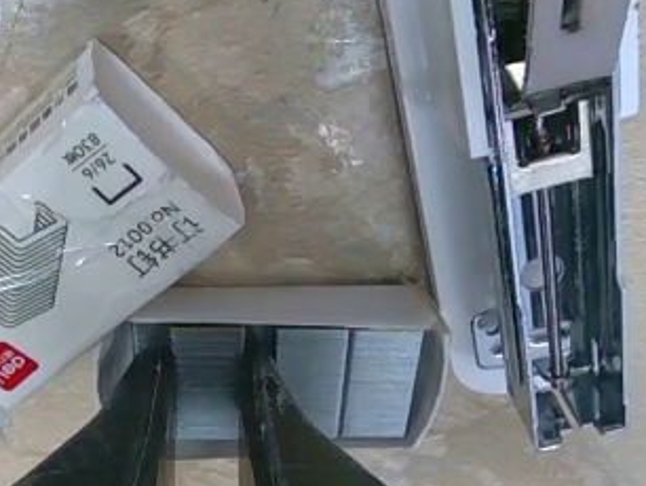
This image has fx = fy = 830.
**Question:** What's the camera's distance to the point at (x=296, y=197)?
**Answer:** I'd say 5.5 in.

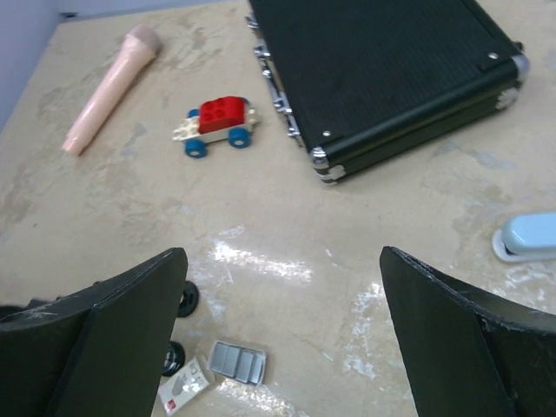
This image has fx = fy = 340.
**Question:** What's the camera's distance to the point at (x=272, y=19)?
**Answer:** I'd say 16.0 in.

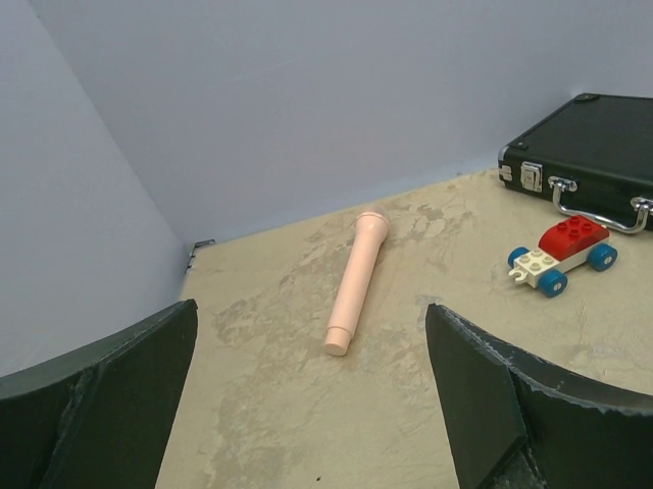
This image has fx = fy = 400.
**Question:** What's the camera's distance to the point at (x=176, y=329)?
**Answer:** I'd say 4.9 in.

